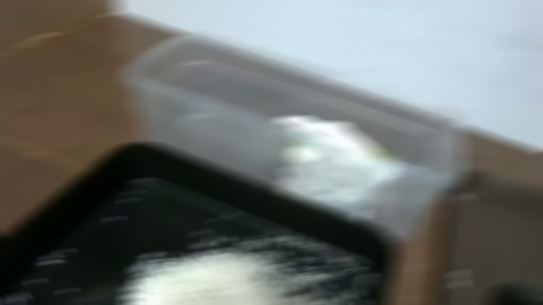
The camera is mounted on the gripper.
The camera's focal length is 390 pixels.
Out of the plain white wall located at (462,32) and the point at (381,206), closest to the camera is the point at (381,206).
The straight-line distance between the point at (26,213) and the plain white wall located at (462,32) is 532 millimetres.
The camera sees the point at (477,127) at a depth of 558 millimetres.
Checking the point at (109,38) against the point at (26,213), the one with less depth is the point at (26,213).
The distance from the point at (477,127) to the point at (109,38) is 579 millimetres.
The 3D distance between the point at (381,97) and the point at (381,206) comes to 131 millimetres.
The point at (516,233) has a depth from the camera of 400 millimetres.
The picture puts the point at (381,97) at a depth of 415 millimetres.
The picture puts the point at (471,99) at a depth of 542 millimetres.
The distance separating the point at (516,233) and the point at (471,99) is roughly 220 millimetres.
